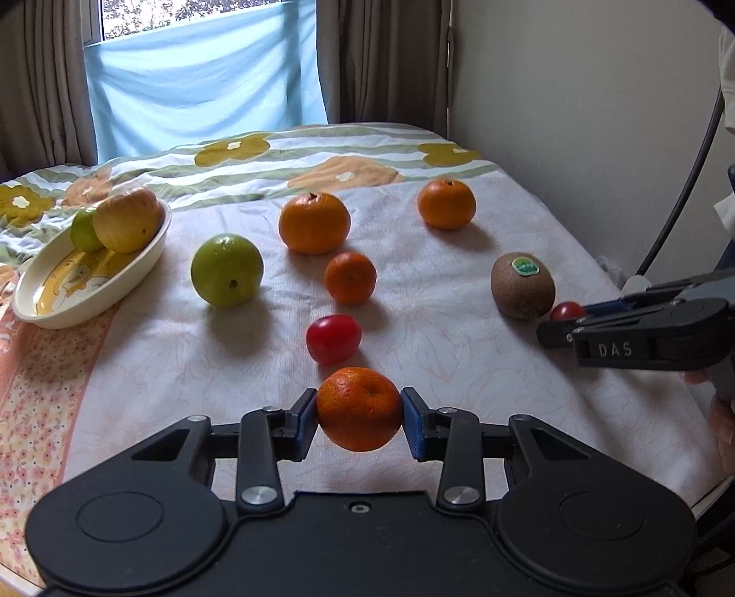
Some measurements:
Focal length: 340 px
Which half of the photo should I crop off to remove the yellow-red apple at [127, 220], left or right?
=> left
If I put my fingers on the left side of the smaller mandarin at [350, 278], from the camera's view, are they between the smaller mandarin at [350, 278] and the yellow-red apple at [127, 220]?
=> yes
Would a coin placed midway between the smaller mandarin at [350, 278] and the small green fruit at [84, 230] be on the right of the small green fruit at [84, 230] in the photo?
=> yes
